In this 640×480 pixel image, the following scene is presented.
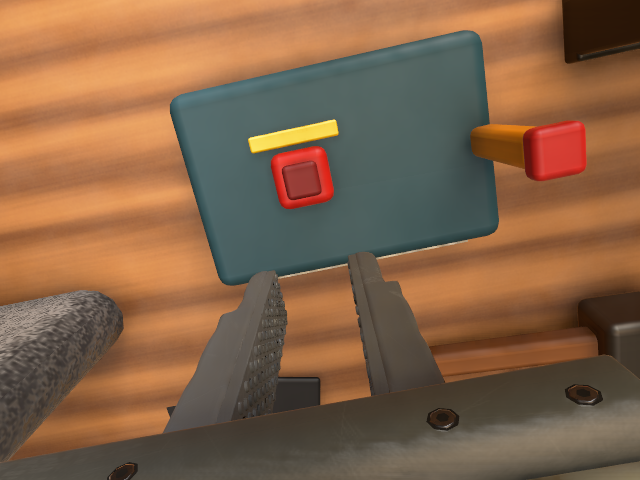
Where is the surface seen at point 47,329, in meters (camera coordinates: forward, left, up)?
(0.375, 0.239, -0.079)

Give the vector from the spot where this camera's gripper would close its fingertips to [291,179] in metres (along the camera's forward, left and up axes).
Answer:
(0.130, 0.020, 0.065)

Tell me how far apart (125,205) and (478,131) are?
33.6cm

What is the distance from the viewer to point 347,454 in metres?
0.061

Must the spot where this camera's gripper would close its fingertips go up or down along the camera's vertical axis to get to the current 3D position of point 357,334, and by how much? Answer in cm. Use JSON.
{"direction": "down", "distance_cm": 8.3}

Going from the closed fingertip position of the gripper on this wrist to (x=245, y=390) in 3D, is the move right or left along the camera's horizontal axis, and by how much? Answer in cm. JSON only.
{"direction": "left", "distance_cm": 1.7}

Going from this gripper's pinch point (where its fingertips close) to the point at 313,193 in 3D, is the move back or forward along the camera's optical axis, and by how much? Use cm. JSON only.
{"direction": "forward", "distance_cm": 13.3}

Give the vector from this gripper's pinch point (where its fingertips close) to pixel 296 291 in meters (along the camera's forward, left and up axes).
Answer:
(0.272, 0.024, -0.034)

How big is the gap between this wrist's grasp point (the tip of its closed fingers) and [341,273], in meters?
0.267

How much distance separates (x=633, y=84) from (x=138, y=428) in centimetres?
63.5

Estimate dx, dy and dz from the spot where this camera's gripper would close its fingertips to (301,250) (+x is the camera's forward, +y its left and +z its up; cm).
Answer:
(16.4, 1.4, 1.2)

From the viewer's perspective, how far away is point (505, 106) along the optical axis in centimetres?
40.3

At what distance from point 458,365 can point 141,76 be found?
41.9 cm

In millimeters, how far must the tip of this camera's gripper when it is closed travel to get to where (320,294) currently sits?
275

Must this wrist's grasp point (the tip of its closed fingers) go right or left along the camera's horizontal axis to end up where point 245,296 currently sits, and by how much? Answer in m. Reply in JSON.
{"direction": "left", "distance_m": 0.027}

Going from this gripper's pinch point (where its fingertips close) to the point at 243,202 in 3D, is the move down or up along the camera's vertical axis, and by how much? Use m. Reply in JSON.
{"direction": "up", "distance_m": 0.050}

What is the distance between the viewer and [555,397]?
6.3 centimetres

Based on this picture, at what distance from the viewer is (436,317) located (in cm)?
46.5

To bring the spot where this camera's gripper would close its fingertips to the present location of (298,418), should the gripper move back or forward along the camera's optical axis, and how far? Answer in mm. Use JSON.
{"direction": "back", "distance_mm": 114}

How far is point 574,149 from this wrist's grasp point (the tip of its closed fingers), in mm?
150
